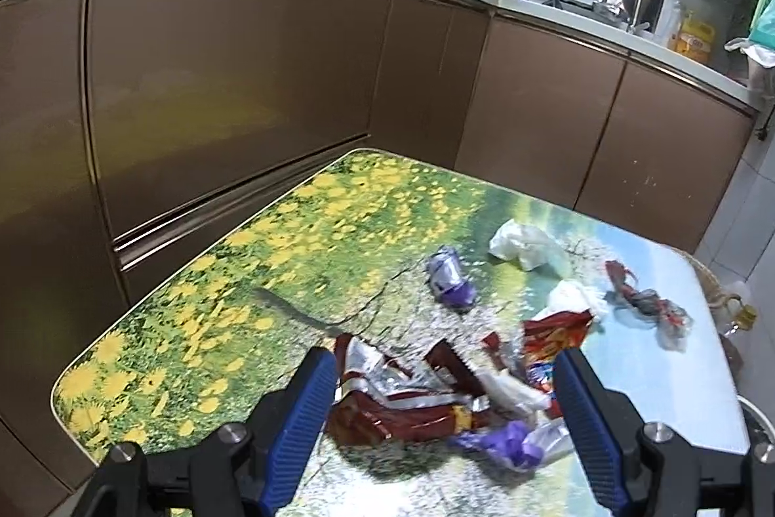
**Question:** Towing the purple wrapper near <507, 444> and the white crumpled tissue near <523, 245> away from the lens together, is the purple wrapper near <507, 444> the trailing one?
**Answer:** yes

**Question:** With sorted(objs, key=lambda o: o.x), would the red snack bag near <551, 330> appear after or before a detection at the image's centre column?
**Answer:** after

